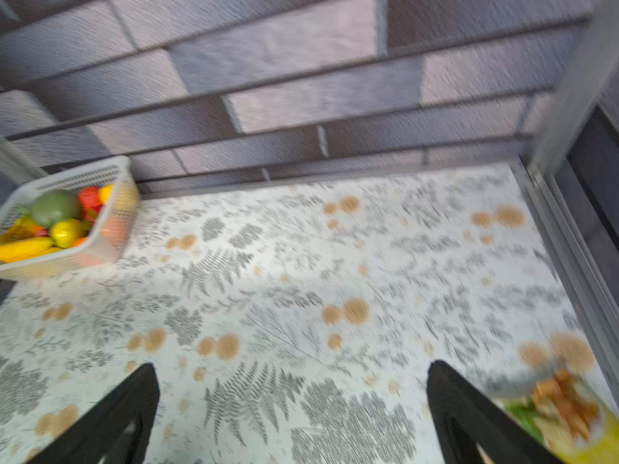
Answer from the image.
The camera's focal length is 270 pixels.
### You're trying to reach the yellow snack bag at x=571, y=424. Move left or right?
Right.

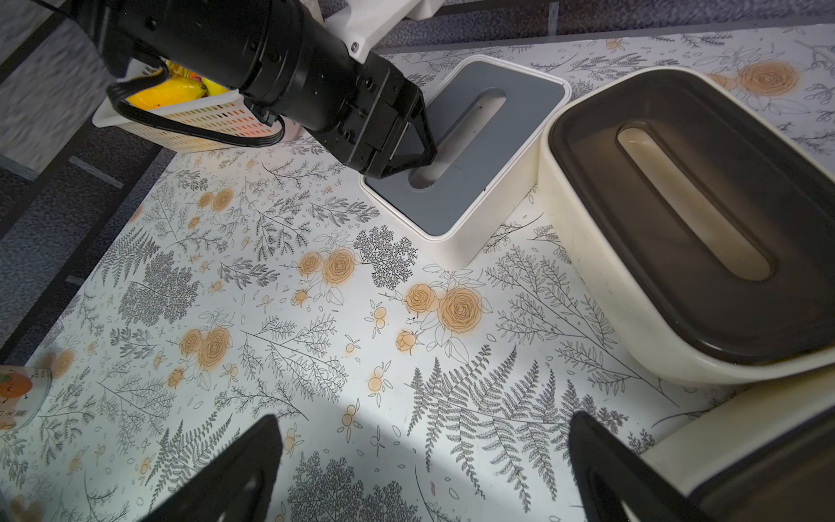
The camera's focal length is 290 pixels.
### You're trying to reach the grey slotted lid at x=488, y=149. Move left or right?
Right.

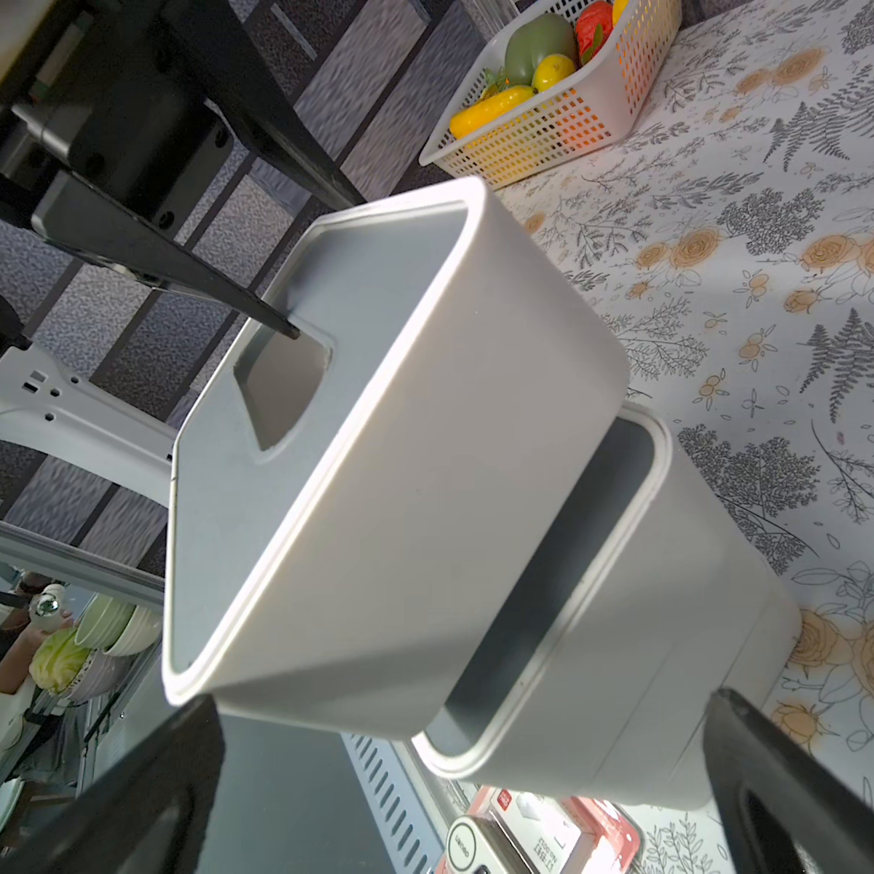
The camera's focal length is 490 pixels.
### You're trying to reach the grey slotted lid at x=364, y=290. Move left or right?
Left.

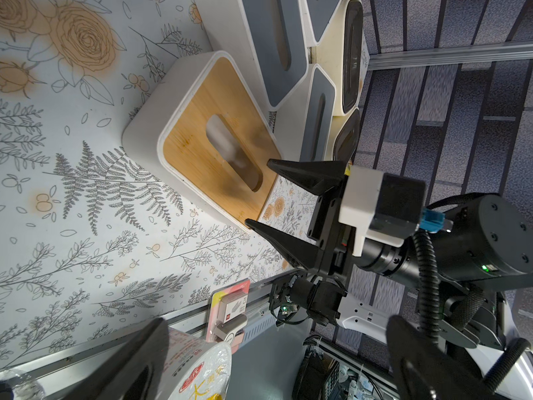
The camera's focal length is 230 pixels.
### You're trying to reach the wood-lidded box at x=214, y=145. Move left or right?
Left.

